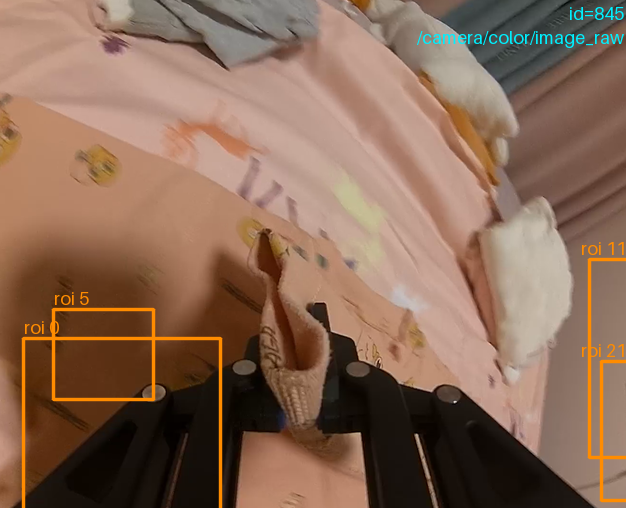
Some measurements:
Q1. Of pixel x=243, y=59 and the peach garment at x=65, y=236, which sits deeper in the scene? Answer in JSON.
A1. {"estimate": "pixel x=243, y=59"}

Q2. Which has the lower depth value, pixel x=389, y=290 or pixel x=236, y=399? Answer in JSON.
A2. {"estimate": "pixel x=236, y=399"}

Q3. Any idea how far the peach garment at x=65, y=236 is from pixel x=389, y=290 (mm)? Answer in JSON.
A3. {"estimate_mm": 245}

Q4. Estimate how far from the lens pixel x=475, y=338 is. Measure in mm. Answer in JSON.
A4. {"estimate_mm": 361}

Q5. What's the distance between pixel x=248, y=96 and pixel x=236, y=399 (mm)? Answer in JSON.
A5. {"estimate_mm": 242}

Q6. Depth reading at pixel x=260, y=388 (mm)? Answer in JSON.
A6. {"estimate_mm": 75}

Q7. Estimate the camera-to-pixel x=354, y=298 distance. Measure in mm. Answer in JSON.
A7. {"estimate_mm": 221}

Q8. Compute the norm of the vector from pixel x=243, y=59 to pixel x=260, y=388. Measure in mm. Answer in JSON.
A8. {"estimate_mm": 285}

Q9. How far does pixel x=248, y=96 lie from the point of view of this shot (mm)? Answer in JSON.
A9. {"estimate_mm": 229}

